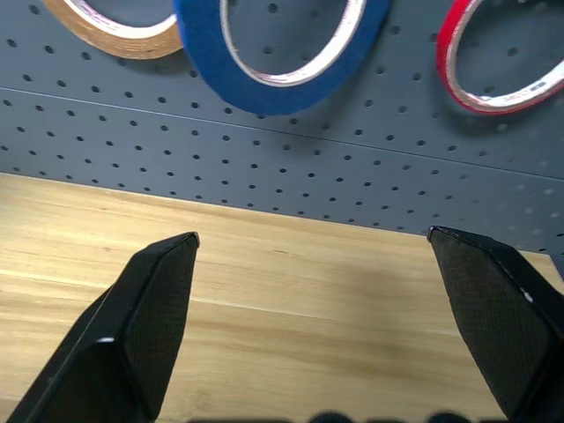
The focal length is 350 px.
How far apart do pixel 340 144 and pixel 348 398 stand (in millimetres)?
180

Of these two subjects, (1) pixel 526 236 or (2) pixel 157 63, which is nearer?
(2) pixel 157 63

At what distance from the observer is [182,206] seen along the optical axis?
1.046ft

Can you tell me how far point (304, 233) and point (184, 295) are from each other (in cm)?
22.9

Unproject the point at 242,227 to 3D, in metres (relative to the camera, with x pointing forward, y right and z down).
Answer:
(0.313, -0.033, 0.014)

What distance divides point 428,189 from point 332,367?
0.164 metres

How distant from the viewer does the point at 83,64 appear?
0.230m

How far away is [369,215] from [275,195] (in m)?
0.089

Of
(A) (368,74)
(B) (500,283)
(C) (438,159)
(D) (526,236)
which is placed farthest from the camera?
(D) (526,236)

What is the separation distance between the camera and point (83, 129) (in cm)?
26.9

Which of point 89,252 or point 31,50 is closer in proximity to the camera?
point 31,50

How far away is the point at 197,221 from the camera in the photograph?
0.310 metres

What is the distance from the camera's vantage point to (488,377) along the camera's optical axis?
7.6 centimetres

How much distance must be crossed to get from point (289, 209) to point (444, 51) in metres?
0.179

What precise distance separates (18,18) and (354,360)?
1.028 ft

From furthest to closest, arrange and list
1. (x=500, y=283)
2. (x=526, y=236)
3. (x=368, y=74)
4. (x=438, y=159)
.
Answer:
(x=526, y=236) → (x=438, y=159) → (x=368, y=74) → (x=500, y=283)

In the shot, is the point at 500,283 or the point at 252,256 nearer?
the point at 500,283

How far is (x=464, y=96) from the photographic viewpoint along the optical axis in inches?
8.08

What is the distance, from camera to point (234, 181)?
11.89 inches

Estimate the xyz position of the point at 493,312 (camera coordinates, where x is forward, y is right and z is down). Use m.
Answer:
(0.075, 0.046, 0.022)

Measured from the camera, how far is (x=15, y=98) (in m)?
0.252

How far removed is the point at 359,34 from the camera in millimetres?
189

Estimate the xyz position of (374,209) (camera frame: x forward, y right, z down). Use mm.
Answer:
(315, 87, -3)
